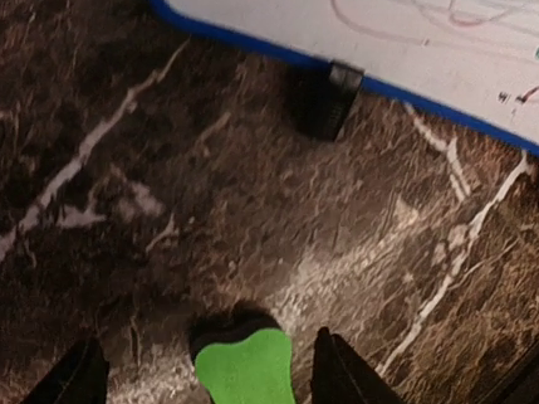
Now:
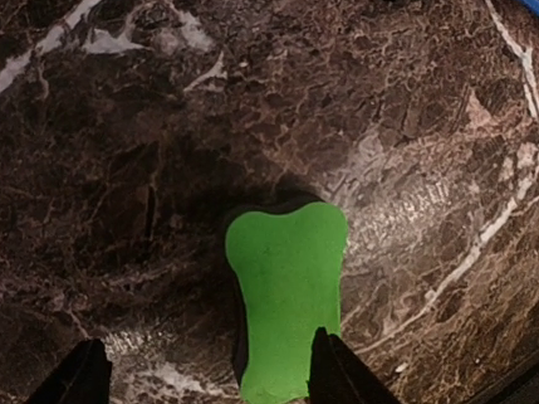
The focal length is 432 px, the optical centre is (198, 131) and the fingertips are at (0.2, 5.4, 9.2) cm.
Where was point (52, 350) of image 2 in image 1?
out of view
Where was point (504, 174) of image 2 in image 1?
[436, 258]
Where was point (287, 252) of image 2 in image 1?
[244, 369]
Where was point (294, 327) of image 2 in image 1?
out of view
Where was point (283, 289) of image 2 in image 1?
[247, 395]
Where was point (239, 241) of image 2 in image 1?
[205, 366]
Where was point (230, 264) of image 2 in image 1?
[201, 383]
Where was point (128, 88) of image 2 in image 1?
[101, 253]
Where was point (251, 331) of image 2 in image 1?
out of view
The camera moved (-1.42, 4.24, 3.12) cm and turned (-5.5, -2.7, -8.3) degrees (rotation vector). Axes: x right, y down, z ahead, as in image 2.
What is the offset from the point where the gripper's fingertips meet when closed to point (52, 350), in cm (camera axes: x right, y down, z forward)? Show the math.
Same point in image 1: out of view, so can't triangulate
Depth ≈ 14.0 cm
Right of the camera ≈ -5.5 cm
Down from the camera ≈ 8.1 cm
Offset = (right, down, depth) − fingertips = (-5.5, 8.1, 14.0) − (0.2, 5.4, 9.2) = (-5.7, 2.7, 4.8) cm
Is that point where the fingertips would close? no
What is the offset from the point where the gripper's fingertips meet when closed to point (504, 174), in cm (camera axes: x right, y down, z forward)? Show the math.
Same point in image 1: (436, 258)
Lens distortion: too large to triangulate
Depth ≈ 14.9 cm
Right of the camera ≈ 12.8 cm
Down from the camera ≈ 1.8 cm
Offset = (right, down, depth) − fingertips = (12.8, 1.8, 14.9) − (0.2, 5.4, 9.2) = (12.6, -3.6, 5.7) cm
Is that point where the fingertips would close? no
